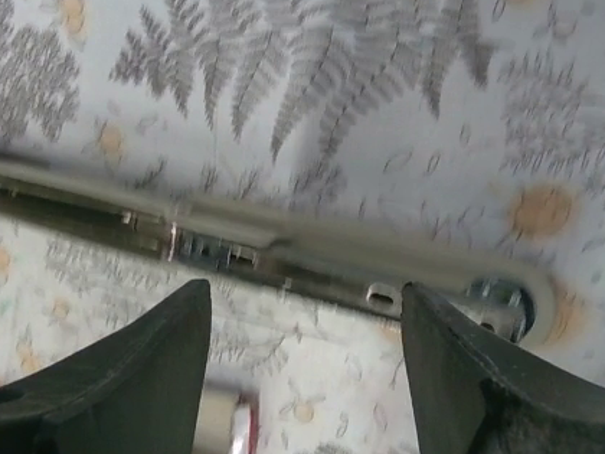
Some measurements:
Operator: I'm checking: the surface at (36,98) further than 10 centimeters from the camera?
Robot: Yes.
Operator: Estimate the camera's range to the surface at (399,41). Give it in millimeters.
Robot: 206 millimeters.
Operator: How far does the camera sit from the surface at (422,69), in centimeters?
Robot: 20.6 centimeters.
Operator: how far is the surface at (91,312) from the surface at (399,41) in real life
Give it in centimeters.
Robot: 19.1 centimeters.
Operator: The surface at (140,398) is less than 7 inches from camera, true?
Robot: Yes.
